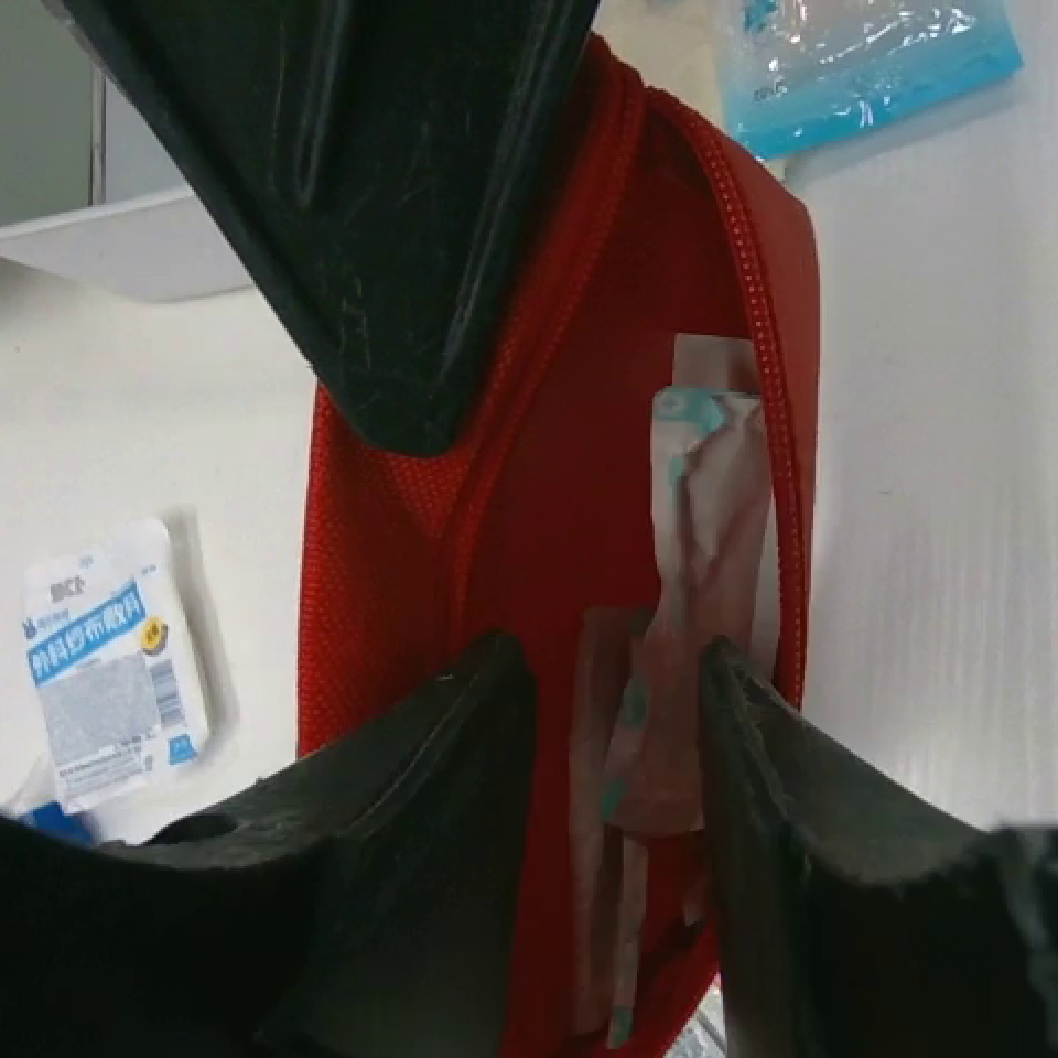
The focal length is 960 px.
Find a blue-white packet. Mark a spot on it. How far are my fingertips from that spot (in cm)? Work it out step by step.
Where the fingertips would meet: pixel (610, 645), depth: about 14.9 cm
Blue-white packet: pixel (832, 65), depth: about 31.6 cm
Forward = object depth - fingertip depth = 31.6 - 14.9 = 16.7 cm
Right of the fingertips: about 6.8 cm
Down from the fingertips: about -17.4 cm
Distance = sqrt(forward^2 + right^2 + down^2) = sqrt(16.7^2 + 6.8^2 + (-17.4)^2) = 25.1 cm
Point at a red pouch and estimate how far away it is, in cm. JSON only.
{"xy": [488, 538], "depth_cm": 14.0}
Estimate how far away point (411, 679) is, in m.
0.14
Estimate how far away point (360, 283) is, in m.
0.11
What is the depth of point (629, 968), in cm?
14.7
